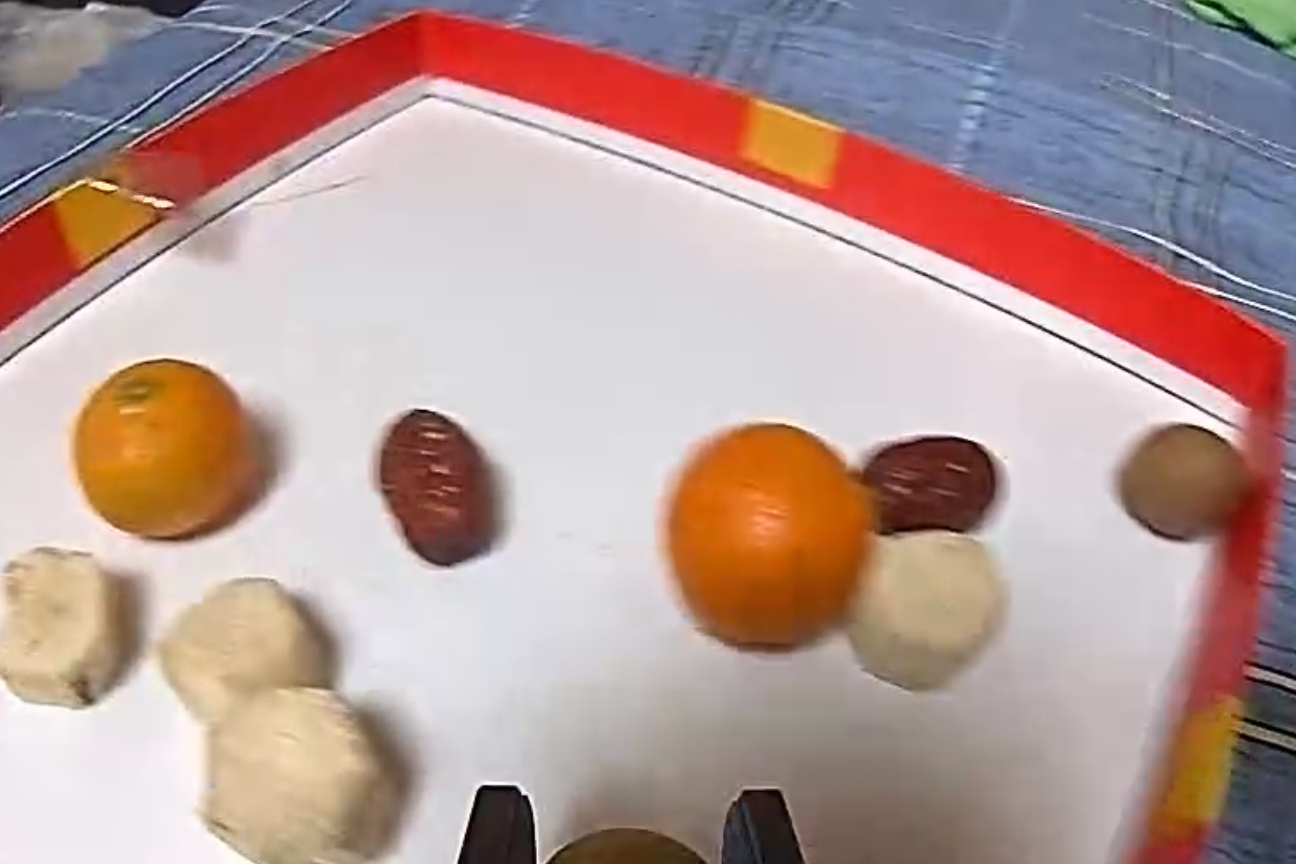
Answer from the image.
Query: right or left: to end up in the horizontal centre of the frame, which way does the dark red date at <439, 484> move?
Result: right
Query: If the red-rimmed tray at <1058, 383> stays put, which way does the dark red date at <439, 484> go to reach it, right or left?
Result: right
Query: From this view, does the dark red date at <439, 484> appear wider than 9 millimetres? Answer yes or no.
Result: yes
